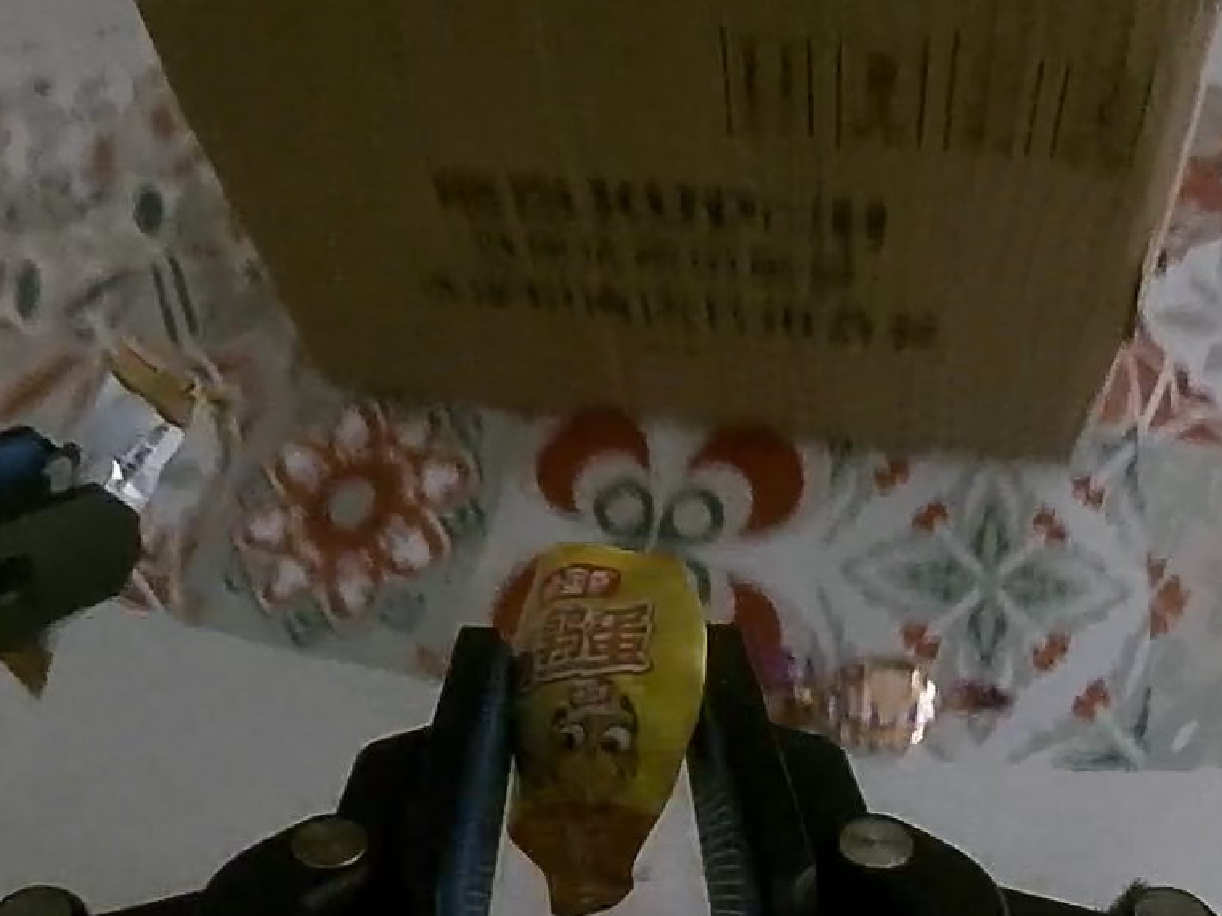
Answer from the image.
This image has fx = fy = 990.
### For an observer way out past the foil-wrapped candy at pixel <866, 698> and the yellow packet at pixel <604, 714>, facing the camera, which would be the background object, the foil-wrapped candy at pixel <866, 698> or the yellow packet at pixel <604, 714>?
the yellow packet

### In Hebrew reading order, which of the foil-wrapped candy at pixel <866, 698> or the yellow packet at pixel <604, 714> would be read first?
the foil-wrapped candy

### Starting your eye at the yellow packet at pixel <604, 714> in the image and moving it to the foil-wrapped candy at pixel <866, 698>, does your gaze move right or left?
right

